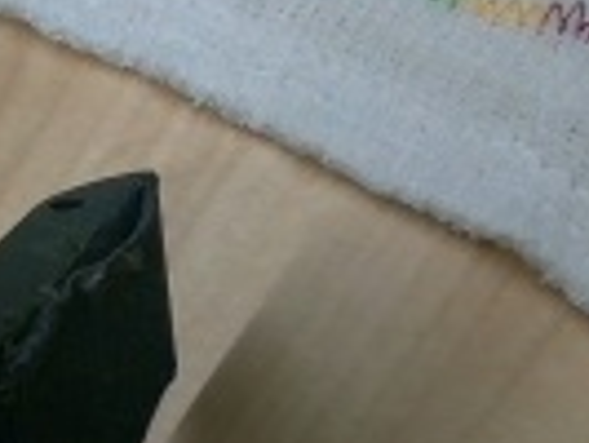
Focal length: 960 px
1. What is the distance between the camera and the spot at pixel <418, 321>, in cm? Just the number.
11
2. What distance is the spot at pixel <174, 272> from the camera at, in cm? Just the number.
12
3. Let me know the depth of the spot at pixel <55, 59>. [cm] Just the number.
13
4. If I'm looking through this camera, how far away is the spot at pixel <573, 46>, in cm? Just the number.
12
